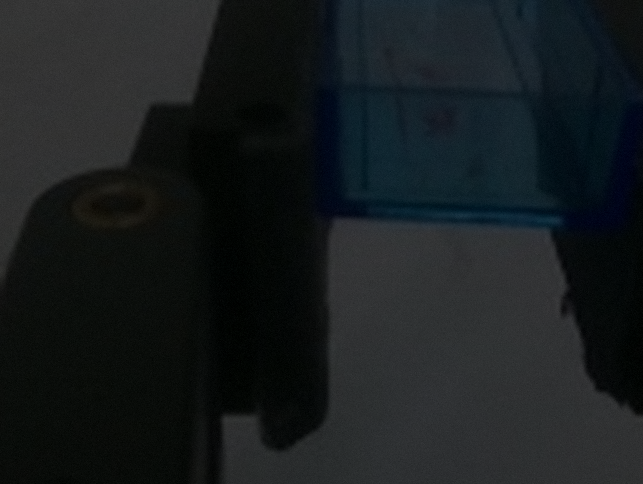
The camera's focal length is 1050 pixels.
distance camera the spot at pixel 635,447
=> 17.4 cm.
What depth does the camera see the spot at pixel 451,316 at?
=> 17.6 cm.
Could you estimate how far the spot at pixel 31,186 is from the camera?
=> 17.2 cm.
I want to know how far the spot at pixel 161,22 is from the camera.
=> 18.6 cm.
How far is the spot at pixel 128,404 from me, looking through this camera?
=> 6.2 cm.
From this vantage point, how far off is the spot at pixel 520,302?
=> 17.9 cm.
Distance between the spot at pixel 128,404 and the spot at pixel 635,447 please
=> 13.1 cm.
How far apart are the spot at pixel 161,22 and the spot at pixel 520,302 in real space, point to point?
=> 8.0 cm.
